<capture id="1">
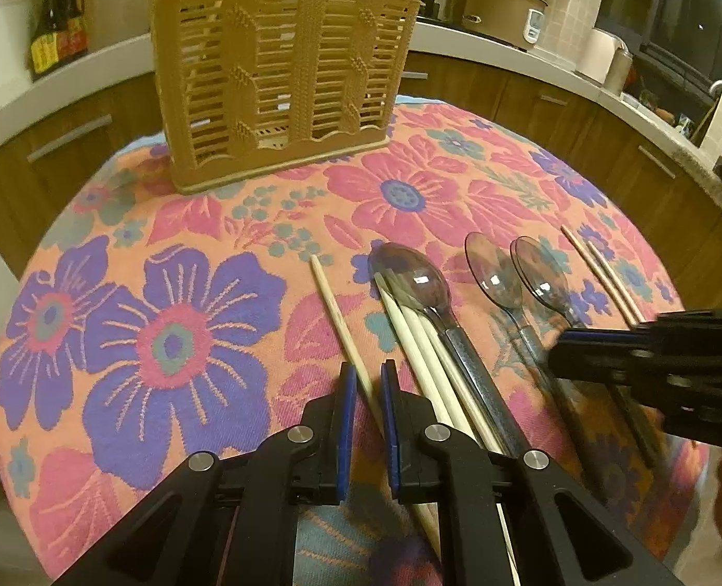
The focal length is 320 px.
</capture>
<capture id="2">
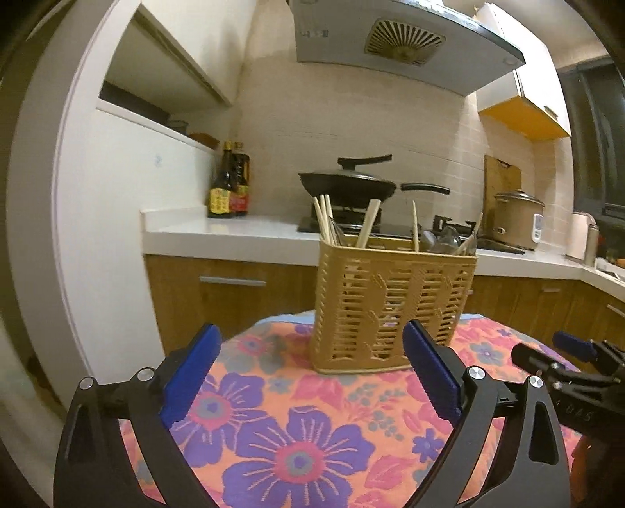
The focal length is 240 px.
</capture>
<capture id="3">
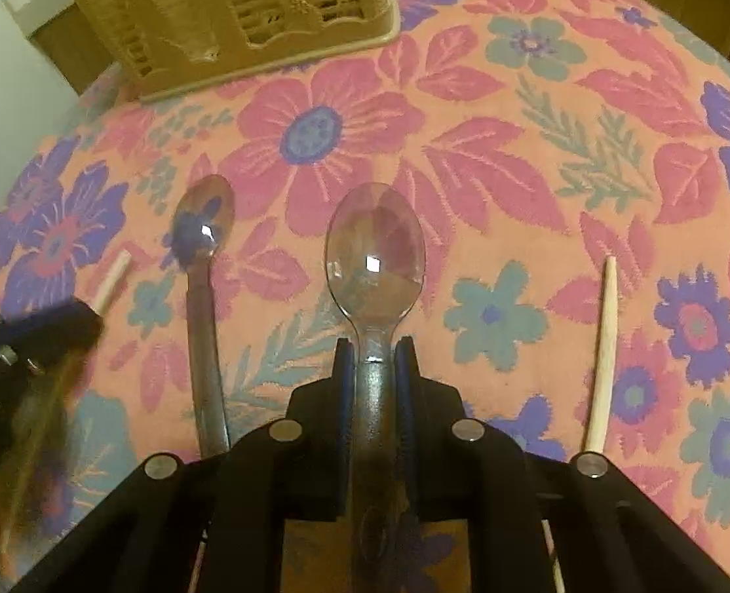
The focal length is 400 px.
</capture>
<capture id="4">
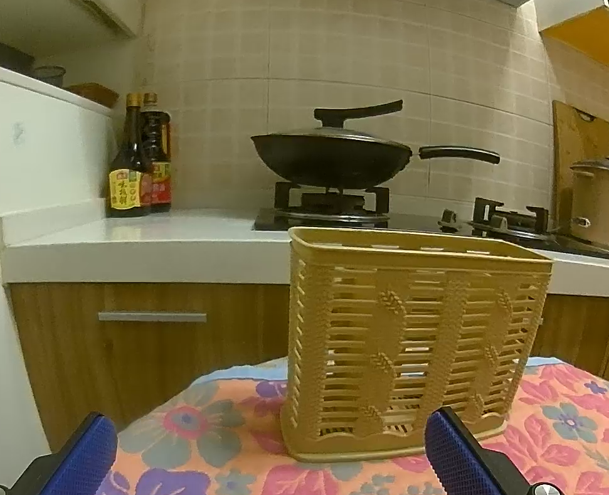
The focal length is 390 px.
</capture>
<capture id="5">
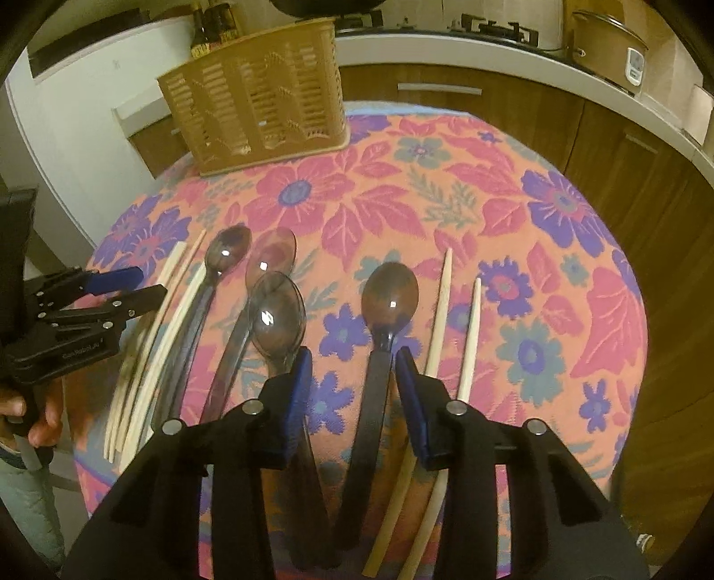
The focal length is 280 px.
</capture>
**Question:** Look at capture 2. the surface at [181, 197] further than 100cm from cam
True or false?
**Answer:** False.

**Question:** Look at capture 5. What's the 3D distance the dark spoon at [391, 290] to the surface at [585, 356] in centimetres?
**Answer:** 13.5cm.

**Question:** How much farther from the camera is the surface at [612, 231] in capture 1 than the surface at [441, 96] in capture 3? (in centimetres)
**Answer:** 7.8cm.

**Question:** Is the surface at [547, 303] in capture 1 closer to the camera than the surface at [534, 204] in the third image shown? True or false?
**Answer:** False.

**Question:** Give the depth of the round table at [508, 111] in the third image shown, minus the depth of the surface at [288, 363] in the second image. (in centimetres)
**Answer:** -9.8cm.

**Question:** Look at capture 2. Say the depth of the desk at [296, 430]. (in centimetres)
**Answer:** 16.9cm.

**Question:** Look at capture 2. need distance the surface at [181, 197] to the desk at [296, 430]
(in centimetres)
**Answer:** 65.2cm.

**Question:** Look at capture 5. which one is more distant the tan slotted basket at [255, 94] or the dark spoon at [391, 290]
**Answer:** The tan slotted basket.

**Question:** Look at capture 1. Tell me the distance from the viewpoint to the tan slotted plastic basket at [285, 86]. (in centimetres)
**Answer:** 17.0cm.

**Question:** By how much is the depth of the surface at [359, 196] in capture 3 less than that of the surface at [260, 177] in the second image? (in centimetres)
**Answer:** 83.1cm.

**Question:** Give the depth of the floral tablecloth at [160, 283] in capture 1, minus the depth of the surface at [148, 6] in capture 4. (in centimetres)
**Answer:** -75.1cm.

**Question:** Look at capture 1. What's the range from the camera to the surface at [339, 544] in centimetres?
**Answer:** 8.8cm.

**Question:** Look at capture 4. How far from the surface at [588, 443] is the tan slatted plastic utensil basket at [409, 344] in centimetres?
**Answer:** 21.4cm.

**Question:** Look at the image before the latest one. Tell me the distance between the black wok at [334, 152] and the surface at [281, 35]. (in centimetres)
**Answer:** 54.4cm.

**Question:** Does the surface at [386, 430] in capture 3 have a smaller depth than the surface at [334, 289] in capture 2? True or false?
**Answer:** True.

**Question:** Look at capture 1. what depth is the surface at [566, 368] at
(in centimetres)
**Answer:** 12.6cm.

